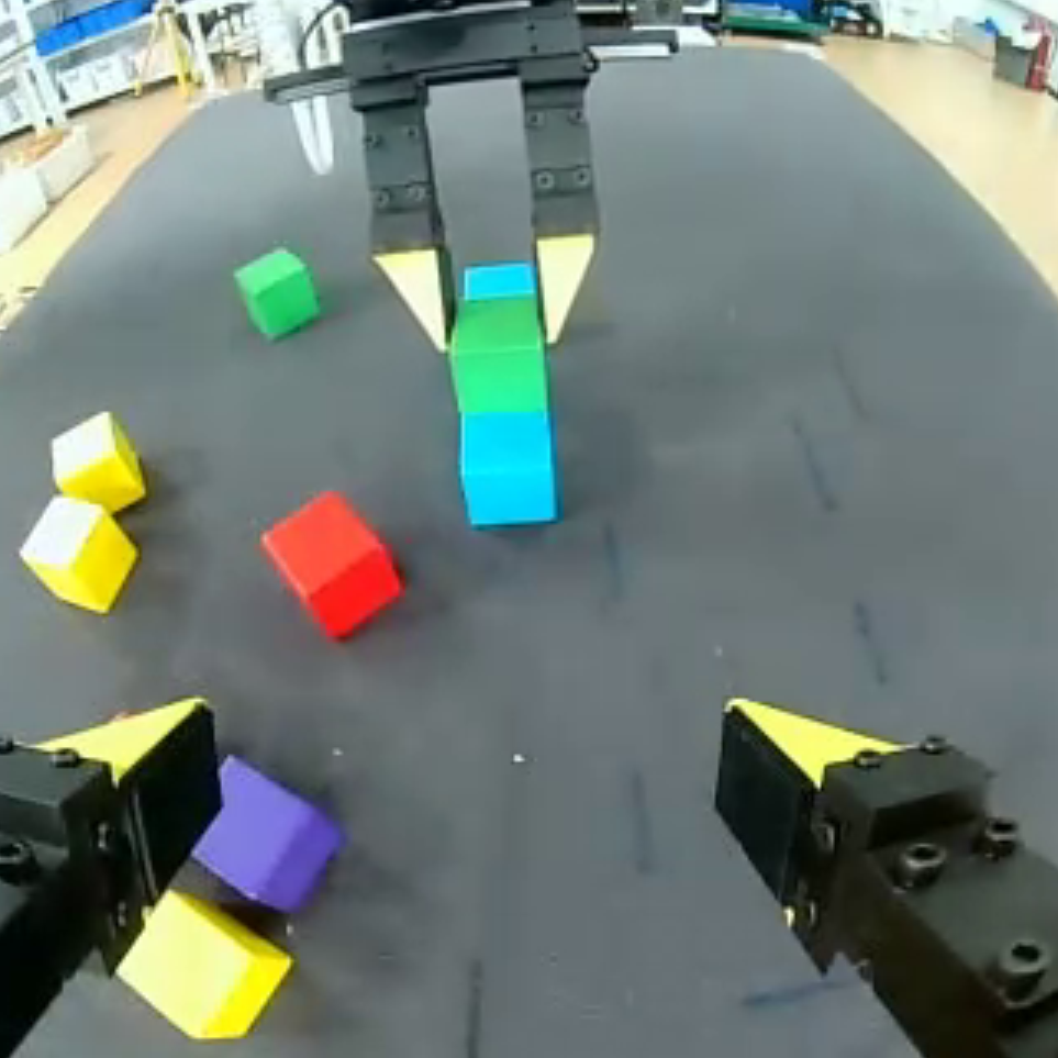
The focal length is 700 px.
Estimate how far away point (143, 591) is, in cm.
24.4
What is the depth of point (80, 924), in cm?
5.5
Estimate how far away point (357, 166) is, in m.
0.468
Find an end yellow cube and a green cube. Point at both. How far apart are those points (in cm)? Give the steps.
End yellow cube: pixel (93, 456), depth ≈ 25.1 cm
Green cube: pixel (496, 344), depth ≈ 22.1 cm
Gap in the image plane ≈ 16.7 cm
Depth gap = 25.1 - 22.1 = 3.0 cm
Total distance = √(gap in the image plane² + depth gap²) = √(16.7² + 3.0²) = 17.0 cm
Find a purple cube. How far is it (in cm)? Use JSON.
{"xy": [268, 845], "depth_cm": 15.0}
